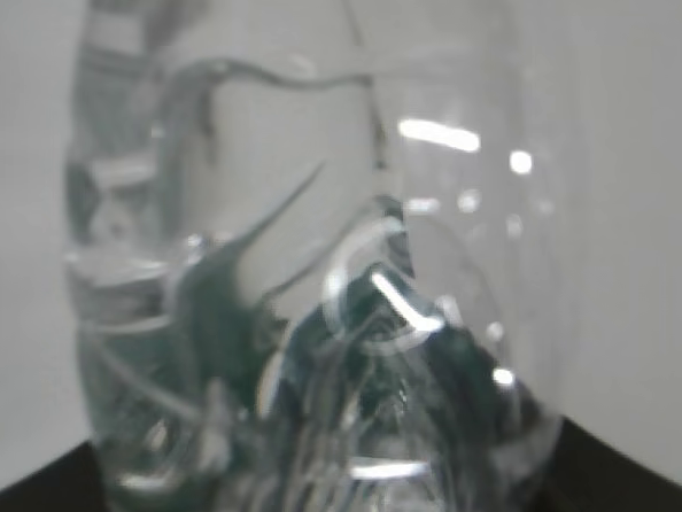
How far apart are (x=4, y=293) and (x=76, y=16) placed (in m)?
0.139

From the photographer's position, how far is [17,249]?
0.250 m

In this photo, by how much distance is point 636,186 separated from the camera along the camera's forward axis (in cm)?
30.8

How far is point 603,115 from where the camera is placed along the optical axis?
0.318m

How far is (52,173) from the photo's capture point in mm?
266

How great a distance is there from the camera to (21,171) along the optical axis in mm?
250

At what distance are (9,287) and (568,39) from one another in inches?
12.69

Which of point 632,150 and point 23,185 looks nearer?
point 23,185

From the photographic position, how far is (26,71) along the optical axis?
0.823 feet

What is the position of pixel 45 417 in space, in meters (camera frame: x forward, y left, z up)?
(0.267, 0.137, -0.075)

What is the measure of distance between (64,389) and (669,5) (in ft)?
1.249

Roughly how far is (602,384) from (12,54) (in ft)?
1.068

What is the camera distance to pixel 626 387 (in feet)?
0.975

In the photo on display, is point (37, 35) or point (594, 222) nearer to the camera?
point (37, 35)

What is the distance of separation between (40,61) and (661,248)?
0.322 m

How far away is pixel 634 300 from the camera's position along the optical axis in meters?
0.300

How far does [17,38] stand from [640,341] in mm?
333

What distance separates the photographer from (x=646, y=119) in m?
0.311

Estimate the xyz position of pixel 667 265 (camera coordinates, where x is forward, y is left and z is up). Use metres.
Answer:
(0.298, -0.170, -0.005)

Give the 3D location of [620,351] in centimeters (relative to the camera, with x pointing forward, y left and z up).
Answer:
(30.1, -14.6, -5.0)
